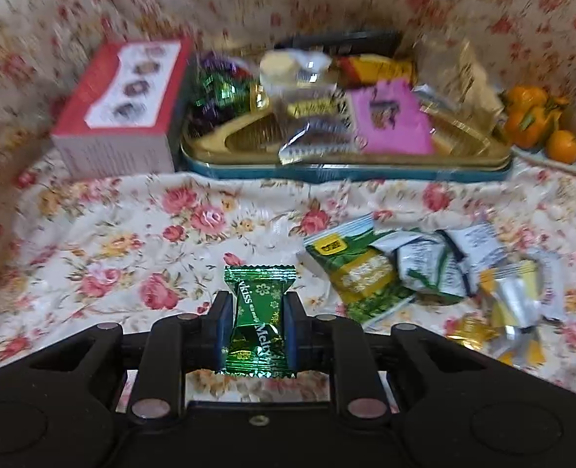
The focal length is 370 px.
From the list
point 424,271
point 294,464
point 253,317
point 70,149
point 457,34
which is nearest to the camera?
point 294,464

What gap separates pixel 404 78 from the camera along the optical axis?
0.971ft

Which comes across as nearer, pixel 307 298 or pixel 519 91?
pixel 307 298

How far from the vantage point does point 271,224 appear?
10.42 inches

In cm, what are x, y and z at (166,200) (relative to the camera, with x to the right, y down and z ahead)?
(-9.4, -2.6, 27.3)

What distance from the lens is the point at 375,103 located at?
28.2 cm

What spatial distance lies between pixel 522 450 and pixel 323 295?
0.620 feet

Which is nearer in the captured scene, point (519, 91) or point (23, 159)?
point (23, 159)

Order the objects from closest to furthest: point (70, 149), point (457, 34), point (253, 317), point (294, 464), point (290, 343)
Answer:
point (294, 464)
point (290, 343)
point (253, 317)
point (70, 149)
point (457, 34)

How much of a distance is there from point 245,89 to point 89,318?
0.718 feet

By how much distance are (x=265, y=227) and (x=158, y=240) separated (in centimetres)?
7.8

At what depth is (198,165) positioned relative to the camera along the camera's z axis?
0.27 meters

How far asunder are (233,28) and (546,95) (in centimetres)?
41.5

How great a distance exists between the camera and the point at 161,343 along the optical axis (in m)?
0.08

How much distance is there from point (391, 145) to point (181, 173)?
168 mm

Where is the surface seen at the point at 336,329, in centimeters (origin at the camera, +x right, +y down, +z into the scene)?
(1.4, 2.6, 9.8)

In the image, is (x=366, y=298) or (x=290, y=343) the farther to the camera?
(x=366, y=298)

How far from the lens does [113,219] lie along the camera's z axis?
0.26m

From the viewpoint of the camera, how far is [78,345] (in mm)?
80

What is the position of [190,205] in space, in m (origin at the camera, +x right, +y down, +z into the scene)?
(-0.074, -0.022, 0.271)

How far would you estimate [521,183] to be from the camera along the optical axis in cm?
29.2

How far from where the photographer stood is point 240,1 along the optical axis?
343mm

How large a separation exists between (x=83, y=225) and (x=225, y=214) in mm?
115
